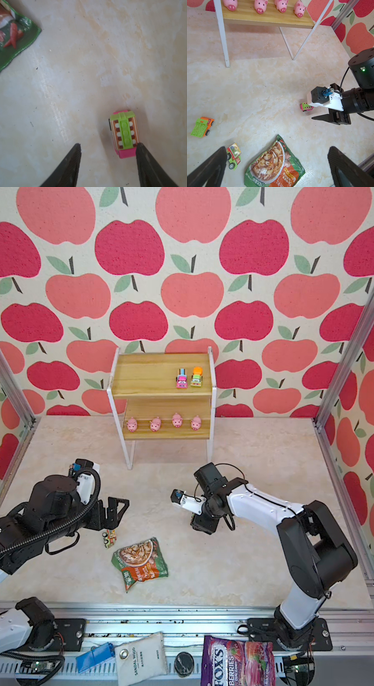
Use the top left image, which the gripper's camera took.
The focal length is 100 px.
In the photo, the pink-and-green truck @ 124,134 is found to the right of the gripper.
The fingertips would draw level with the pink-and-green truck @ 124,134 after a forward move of 0.8 centimeters.
